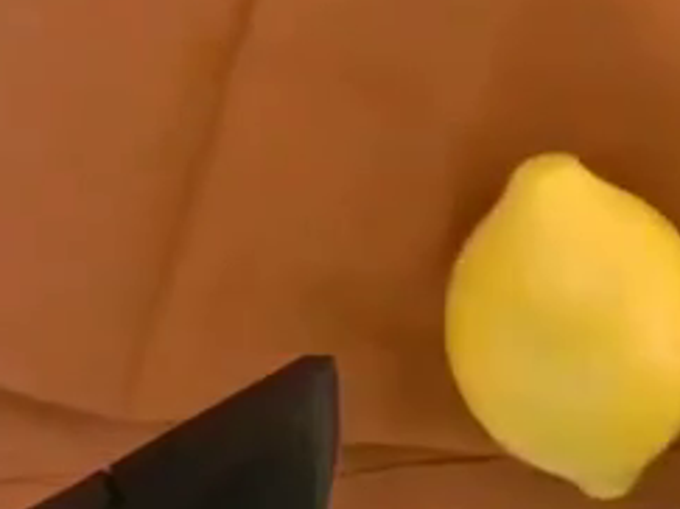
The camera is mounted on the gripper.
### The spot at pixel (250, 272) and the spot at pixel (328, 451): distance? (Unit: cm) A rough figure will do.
6 cm

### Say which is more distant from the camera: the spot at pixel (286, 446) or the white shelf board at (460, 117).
I don't see any white shelf board in this image.

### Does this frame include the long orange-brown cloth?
yes

